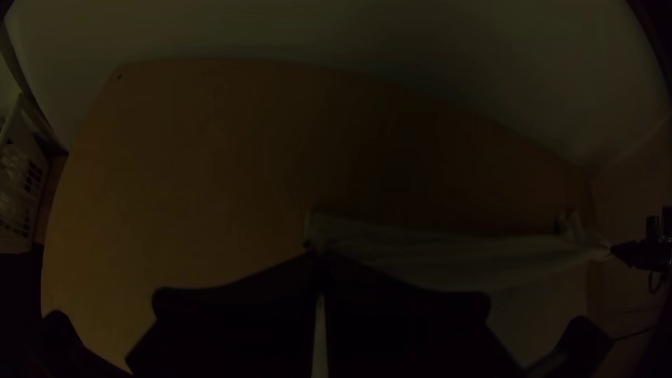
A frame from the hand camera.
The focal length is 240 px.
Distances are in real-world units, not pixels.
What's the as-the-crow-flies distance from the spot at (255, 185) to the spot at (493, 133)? about 35.3 cm
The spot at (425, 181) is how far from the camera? about 23.3 cm
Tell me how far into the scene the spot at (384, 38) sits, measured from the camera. about 25.0 cm
